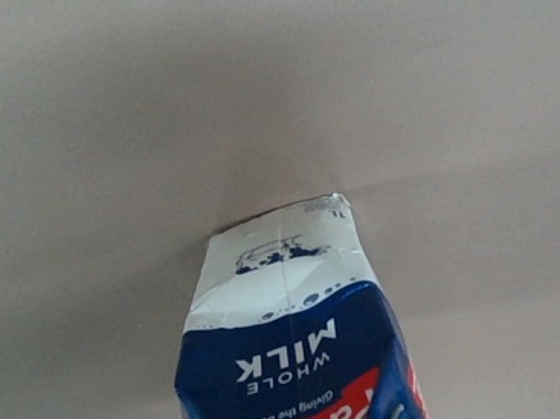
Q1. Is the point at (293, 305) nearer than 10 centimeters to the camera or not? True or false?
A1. false

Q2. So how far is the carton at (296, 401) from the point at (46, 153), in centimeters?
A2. ~18.9 centimeters

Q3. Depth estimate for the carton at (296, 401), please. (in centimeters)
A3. ~15.7 centimeters

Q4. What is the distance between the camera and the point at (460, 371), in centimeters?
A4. ~33.4 centimeters

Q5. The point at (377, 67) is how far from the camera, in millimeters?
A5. ~272 millimeters

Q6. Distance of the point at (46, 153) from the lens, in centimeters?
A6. ~28.8 centimeters

